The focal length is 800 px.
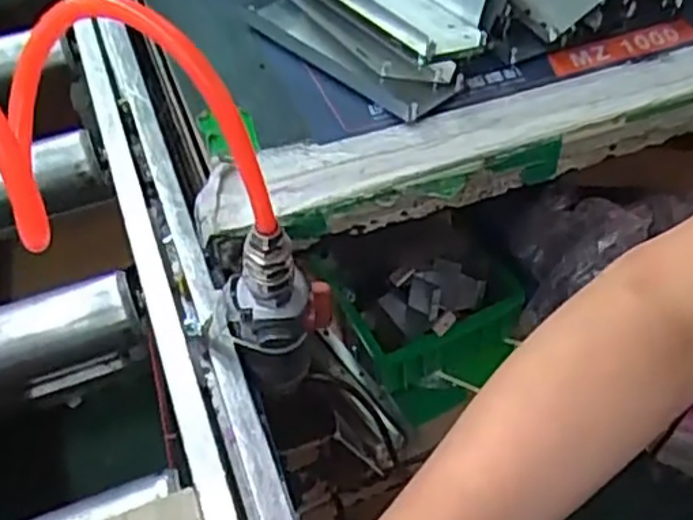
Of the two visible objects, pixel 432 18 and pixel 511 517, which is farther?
pixel 432 18

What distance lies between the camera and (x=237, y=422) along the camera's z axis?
42.8 centimetres

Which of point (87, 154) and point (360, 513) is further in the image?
point (360, 513)

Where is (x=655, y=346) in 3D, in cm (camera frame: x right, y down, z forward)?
(12.9, 3.6, 32.4)

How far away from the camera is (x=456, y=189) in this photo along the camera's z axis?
1.733 feet

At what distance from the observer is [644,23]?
0.604 meters

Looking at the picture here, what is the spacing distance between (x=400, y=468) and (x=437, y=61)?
0.436 meters

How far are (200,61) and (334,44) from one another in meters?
0.314

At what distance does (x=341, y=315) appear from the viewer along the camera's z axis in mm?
855

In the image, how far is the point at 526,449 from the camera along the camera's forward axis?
32.8cm

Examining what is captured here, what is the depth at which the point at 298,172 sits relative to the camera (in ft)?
1.675

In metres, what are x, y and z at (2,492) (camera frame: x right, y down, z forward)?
(-0.498, 0.338, 1.211)

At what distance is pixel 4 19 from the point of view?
2.687 ft

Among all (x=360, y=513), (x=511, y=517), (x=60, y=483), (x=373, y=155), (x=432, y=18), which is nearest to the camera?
(x=511, y=517)

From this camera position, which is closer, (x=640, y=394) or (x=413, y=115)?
(x=640, y=394)

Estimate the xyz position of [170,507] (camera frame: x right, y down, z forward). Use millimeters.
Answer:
(-84, 120, 396)

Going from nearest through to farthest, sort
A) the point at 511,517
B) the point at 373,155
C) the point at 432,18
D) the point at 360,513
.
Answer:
the point at 511,517 < the point at 373,155 < the point at 432,18 < the point at 360,513

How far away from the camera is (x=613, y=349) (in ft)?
1.075

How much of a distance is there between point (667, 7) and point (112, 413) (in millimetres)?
913

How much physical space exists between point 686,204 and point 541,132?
1.528 feet

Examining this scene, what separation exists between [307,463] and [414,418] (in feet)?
0.528

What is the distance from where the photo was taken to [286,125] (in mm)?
542

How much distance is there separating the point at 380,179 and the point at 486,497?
24.0 centimetres
